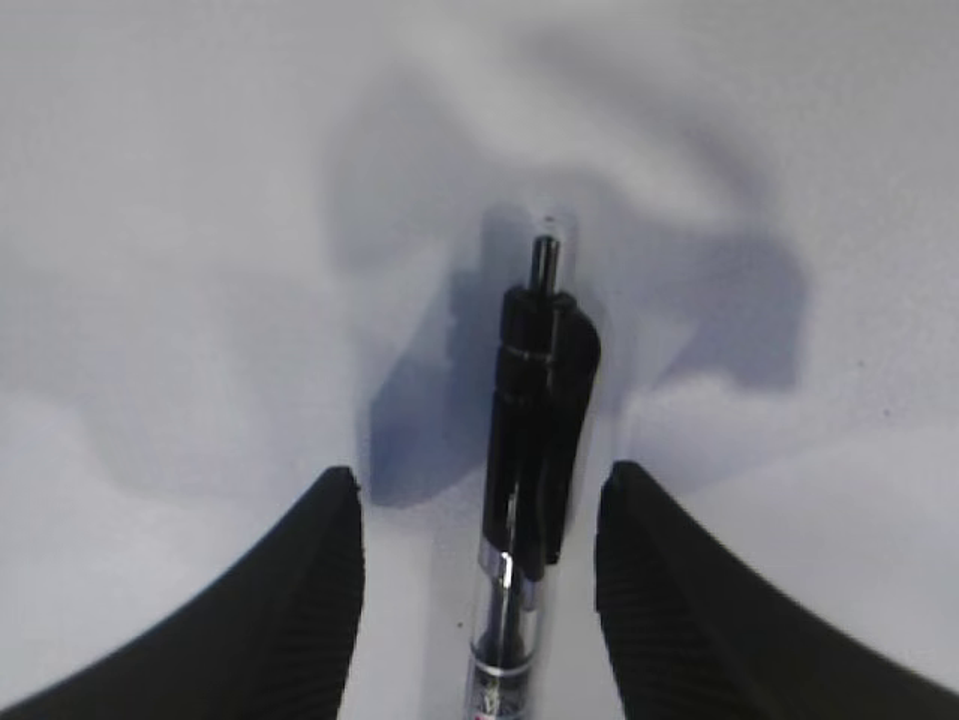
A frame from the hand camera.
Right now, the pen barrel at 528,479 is 0.009 m from the gripper tips.
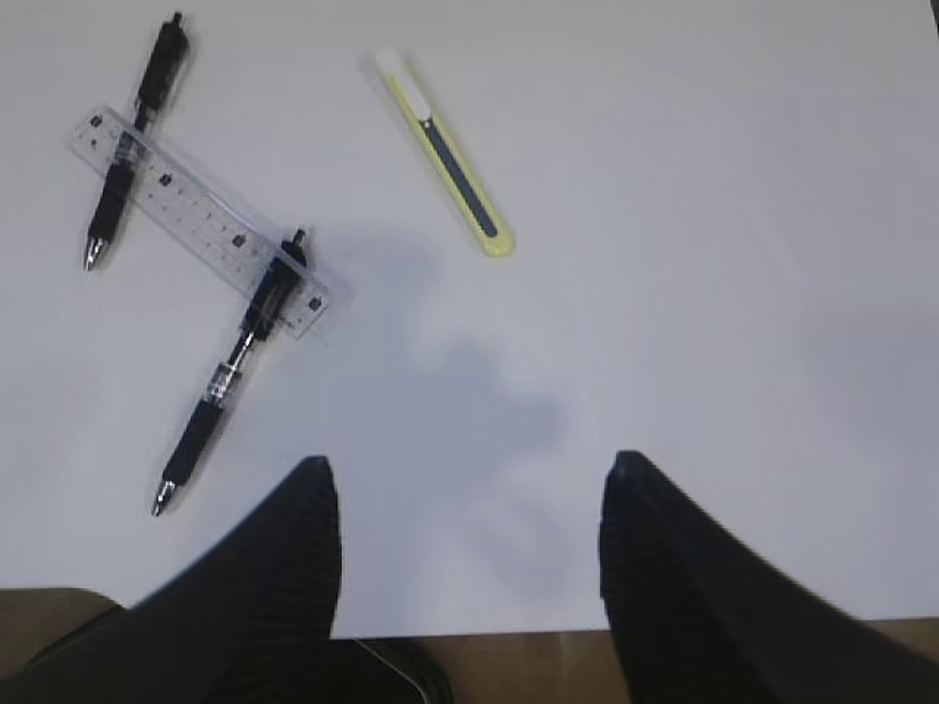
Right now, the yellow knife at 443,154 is 0.270 m from the gripper tips.
